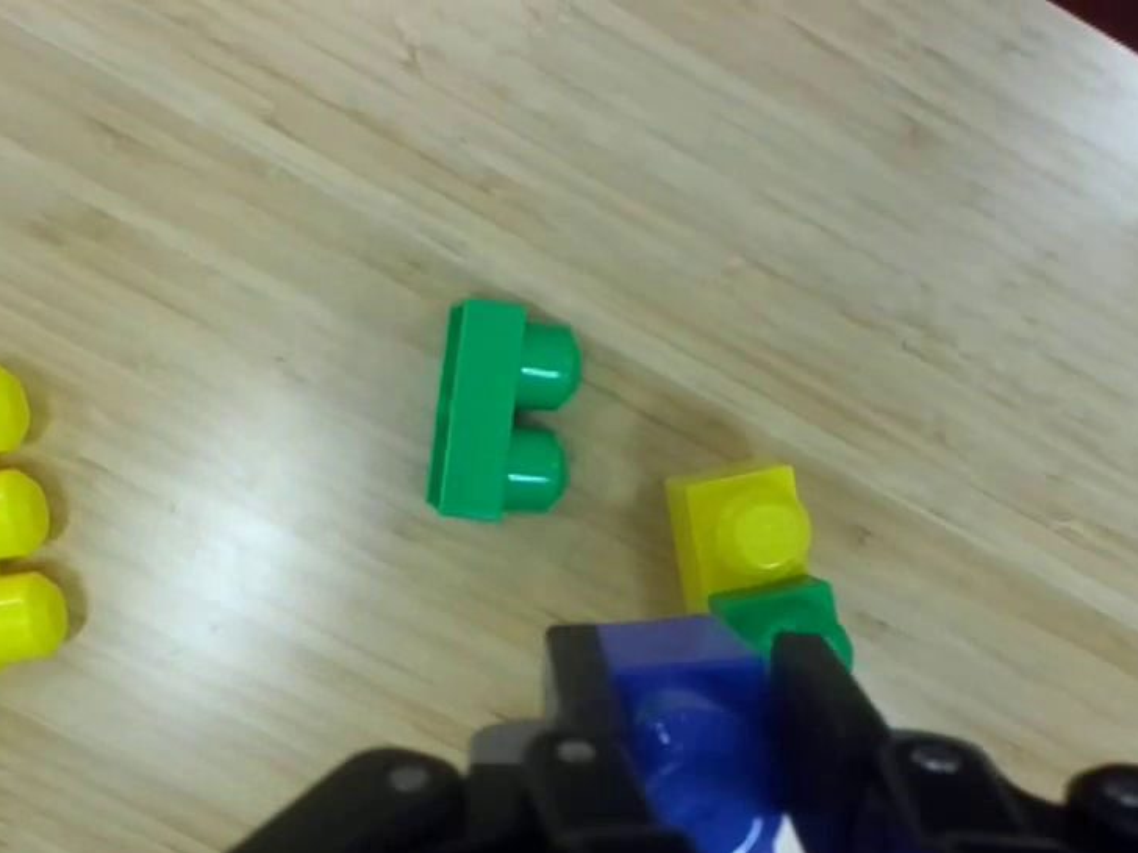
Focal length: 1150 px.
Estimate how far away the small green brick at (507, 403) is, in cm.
33.4
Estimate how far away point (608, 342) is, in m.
0.36
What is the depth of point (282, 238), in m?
0.36
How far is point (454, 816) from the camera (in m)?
0.12
